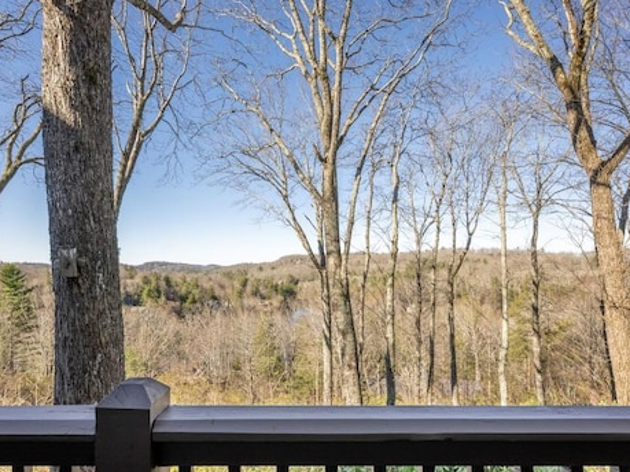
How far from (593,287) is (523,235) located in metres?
1.63

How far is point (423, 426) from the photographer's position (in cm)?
72

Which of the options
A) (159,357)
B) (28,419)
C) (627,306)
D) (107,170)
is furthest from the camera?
(159,357)

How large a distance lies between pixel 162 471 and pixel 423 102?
8.03m

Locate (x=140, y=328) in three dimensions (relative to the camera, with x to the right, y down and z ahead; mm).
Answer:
(-3345, 1779, 7861)

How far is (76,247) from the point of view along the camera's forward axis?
2.44 meters

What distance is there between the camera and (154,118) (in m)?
7.10

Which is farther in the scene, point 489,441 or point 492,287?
point 492,287

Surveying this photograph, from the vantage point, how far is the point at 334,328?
801cm

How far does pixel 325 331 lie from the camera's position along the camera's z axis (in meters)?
8.01

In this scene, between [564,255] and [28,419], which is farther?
[564,255]

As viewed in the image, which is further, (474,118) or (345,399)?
(474,118)

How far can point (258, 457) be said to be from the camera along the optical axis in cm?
72

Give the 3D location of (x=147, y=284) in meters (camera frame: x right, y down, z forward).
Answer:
(-3.20, 0.93, 7.87)

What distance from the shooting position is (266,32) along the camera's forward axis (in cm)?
683

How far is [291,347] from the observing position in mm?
9607

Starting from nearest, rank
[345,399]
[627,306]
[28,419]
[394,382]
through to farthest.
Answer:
1. [28,419]
2. [627,306]
3. [345,399]
4. [394,382]

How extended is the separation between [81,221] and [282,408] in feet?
7.16

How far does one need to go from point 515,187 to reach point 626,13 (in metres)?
3.44

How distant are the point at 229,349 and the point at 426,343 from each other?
475 centimetres

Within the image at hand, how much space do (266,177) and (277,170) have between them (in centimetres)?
25

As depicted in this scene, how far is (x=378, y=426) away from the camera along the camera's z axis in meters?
0.72

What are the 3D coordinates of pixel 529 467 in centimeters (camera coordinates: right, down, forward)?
(37, 41, 75)
